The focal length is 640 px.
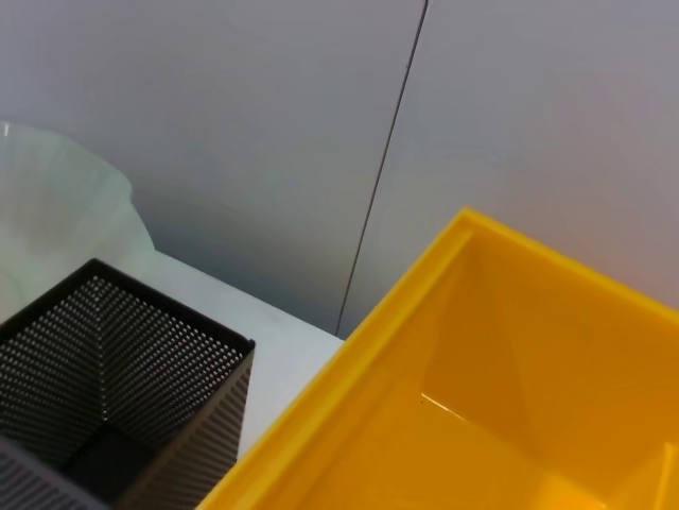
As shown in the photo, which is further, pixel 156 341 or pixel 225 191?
pixel 225 191

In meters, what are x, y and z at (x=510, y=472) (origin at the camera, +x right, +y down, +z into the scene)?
(0.084, 0.110, 0.330)

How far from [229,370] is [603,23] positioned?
0.202m

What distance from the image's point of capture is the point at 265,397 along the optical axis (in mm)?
336

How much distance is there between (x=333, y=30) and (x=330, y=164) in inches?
2.90

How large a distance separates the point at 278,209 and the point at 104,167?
0.333ft

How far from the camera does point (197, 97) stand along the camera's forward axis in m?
0.367

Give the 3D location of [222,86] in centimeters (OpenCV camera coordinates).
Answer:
(-6.9, -9.4, 35.7)

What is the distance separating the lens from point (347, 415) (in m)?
0.228

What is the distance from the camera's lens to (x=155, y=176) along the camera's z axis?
0.418m

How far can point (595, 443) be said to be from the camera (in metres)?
0.316

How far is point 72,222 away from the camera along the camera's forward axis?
1.201ft

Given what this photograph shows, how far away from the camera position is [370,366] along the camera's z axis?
218 millimetres

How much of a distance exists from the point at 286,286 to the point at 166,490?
234mm

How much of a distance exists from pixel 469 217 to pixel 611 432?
12.7 centimetres

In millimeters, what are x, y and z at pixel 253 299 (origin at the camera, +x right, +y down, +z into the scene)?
(-57, 26, 388)

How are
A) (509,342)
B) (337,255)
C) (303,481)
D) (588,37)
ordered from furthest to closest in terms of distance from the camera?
(337,255), (509,342), (588,37), (303,481)

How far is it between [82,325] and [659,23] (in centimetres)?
25.1

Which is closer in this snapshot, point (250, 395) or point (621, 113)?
point (621, 113)

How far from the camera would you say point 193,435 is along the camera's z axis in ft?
0.659

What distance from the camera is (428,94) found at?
1.017 ft

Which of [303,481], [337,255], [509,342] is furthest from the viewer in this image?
[337,255]

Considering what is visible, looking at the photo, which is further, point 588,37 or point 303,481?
point 588,37
